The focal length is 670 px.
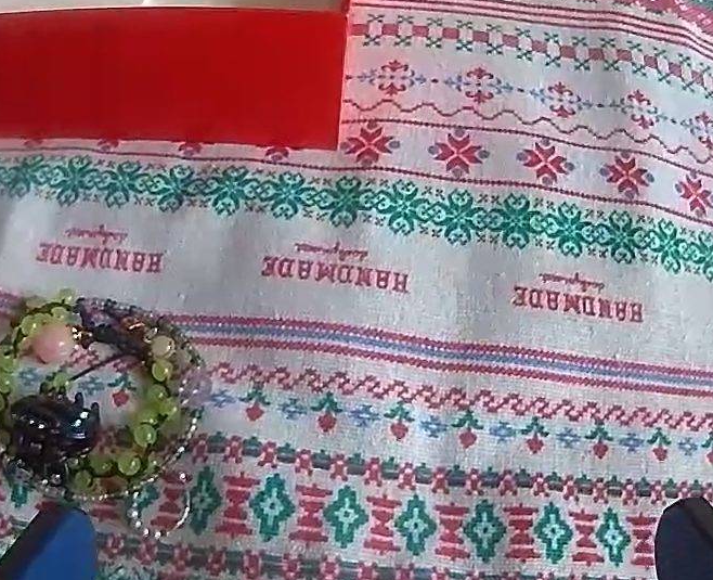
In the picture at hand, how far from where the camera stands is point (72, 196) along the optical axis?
19.5 centimetres

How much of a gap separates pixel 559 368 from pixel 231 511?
9.7 centimetres

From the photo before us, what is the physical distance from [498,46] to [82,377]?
0.181 m

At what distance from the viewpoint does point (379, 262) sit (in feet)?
0.622

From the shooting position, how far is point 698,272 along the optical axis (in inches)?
7.72

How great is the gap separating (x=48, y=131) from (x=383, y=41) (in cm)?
12.3

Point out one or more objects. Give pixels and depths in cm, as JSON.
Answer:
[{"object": "patterned cloth", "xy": [593, 246], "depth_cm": 19.7}]

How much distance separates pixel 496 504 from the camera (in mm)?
163

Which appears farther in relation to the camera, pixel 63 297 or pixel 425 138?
pixel 425 138

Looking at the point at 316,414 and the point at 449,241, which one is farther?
the point at 449,241

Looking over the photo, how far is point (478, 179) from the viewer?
206 mm

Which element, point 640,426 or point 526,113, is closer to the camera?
point 640,426

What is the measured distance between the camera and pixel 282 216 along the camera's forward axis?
7.66 inches

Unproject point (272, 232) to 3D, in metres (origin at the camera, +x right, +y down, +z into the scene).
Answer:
(-0.024, -0.017, 0.192)

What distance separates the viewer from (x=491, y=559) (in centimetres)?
15.3

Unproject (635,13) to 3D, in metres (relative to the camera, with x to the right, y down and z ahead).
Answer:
(0.114, -0.115, 0.241)

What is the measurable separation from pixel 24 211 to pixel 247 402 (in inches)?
3.73

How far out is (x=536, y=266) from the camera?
192 mm
